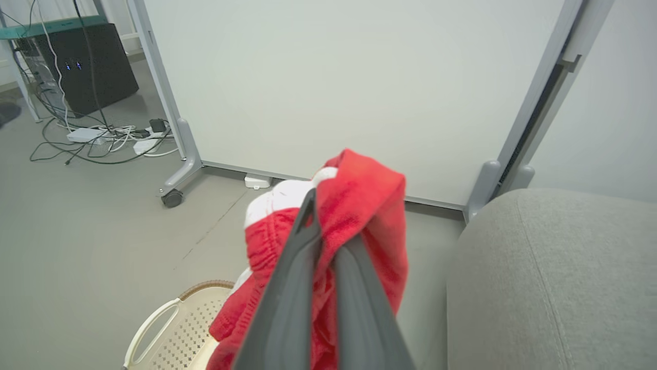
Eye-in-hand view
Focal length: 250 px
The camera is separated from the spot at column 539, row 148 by 58 centimetres.
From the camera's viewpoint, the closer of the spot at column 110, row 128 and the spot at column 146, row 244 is the spot at column 146, row 244.
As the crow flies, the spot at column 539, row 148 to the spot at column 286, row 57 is 65 centimetres.
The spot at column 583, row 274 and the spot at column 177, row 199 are 97 centimetres apart.
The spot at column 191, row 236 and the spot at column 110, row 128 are 99 centimetres apart.
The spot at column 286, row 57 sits 62 centimetres from the camera.
